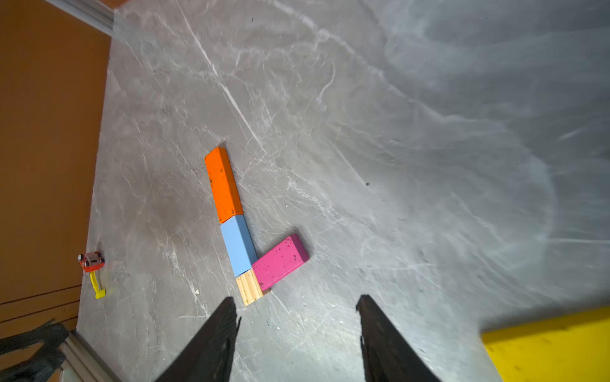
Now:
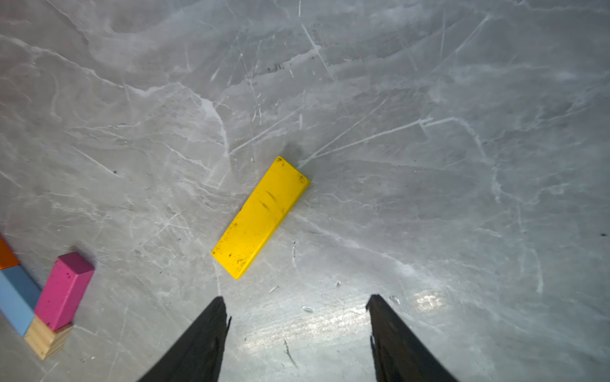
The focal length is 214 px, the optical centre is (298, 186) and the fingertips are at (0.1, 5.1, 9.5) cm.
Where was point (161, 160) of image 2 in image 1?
[432, 199]
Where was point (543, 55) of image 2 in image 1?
out of view
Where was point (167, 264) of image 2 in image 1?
[394, 305]
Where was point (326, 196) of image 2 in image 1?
out of view
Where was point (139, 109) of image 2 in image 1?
[426, 133]
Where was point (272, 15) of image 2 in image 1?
out of view
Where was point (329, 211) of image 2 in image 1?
out of view
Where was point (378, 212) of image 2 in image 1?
out of view
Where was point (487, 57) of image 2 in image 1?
out of view
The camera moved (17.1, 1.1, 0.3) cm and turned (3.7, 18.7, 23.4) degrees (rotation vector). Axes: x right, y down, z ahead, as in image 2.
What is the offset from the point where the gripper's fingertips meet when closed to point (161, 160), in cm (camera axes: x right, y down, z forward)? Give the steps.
Match in image 1: (432, 199)
Lens distortion: small
Corrected for the turn = (432, 199) rotated by (-3.7, -18.7, -23.4) degrees = (348, 176)
Disparity in x = 348 − 161 = 187 px
Pixels from centre = 348 − 298 = 50 px
Depth = (focal length × move right − pixels from centre × move ahead) ÷ disparity = (214 × 17.1 − 50 × 0.3) ÷ 187 = (3659.4 − 15) ÷ 187 = 3644.4 ÷ 187 = 19.5 cm
Right of the camera ≈ -12.5 cm
Down from the camera ≈ -2.2 cm
From the fingertips = (right, down, depth) − fingertips = (-12.5, -2.2, 19.5) − (0.1, 5.1, 9.5) = (-12.6, -7.3, 10.0) cm
Between the fingers? no
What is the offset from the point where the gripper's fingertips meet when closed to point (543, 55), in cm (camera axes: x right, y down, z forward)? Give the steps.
Match in image 1: out of view, so can't triangulate
Depth ≈ 13.8 cm
Right of the camera ≈ 15.9 cm
Down from the camera ≈ -7.9 cm
From the fingertips = (right, down, depth) − fingertips = (15.9, -7.9, 13.8) − (0.1, 5.1, 9.5) = (15.8, -13.0, 4.3) cm
Between the fingers? no
